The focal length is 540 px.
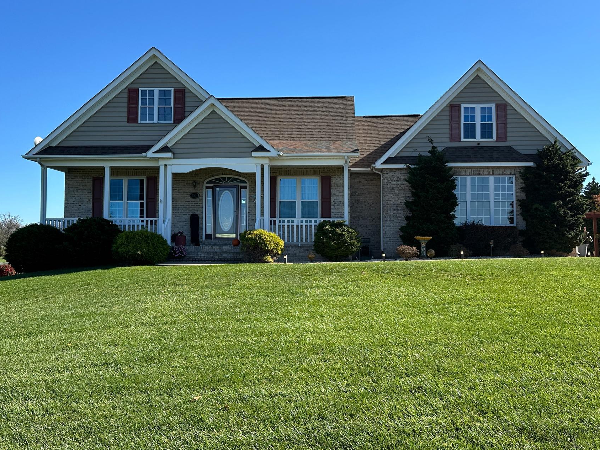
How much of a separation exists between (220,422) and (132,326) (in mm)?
4005

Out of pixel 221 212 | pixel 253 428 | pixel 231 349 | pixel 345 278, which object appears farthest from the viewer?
pixel 221 212

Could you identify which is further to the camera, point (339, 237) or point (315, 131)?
point (315, 131)

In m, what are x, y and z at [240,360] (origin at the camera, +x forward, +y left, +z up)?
(6.70, 0.74, -1.68)

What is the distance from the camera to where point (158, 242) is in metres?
16.5

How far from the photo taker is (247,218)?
20731mm

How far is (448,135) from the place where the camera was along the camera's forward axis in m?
20.3

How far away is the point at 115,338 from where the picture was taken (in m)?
8.03

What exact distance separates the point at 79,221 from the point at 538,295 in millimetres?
13462

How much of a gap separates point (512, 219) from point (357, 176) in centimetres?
596

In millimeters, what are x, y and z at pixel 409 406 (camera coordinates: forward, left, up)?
(5280, -1056, -1752)

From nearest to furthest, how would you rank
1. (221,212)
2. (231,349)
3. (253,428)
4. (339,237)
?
1. (253,428)
2. (231,349)
3. (339,237)
4. (221,212)

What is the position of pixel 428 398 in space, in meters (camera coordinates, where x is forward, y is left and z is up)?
(5.41, -1.28, -1.72)

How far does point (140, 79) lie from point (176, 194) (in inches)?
186

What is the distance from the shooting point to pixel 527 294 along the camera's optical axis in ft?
31.0

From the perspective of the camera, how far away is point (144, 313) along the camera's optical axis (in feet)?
31.0

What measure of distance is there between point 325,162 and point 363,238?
12.8 ft

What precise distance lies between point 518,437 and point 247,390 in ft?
8.76

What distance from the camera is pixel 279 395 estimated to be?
18.5ft

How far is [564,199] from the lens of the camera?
61.7 feet

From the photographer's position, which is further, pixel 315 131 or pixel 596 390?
pixel 315 131

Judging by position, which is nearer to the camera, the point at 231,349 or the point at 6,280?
the point at 231,349

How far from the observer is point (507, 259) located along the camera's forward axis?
1420 cm
